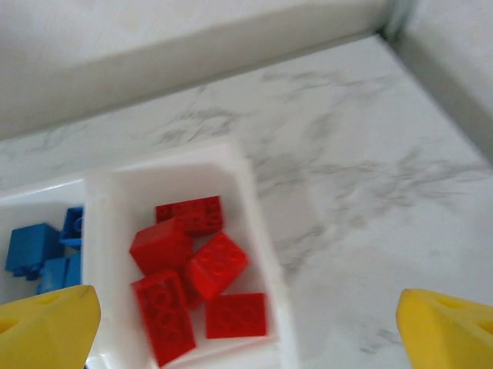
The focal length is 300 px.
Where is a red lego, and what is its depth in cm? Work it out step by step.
Location: (192, 260)
Edges: (192, 288), (236, 245)
Size in pixels = √((236 − 192)² + (288 − 245)²) = 62 px
Physical size ≈ 4.8 cm
Depth = focal length × physical size ÷ size in pixels = 300 × 4.8 ÷ 62 = 23.2 cm
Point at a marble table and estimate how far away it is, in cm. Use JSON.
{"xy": [369, 191], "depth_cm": 30.8}
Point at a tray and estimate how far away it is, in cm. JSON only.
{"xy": [258, 223], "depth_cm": 21.8}
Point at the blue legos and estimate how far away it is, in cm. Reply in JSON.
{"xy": [35, 250], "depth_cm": 26.5}
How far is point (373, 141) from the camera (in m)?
0.338
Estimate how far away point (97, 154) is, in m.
0.356
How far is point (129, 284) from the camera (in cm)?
22.4
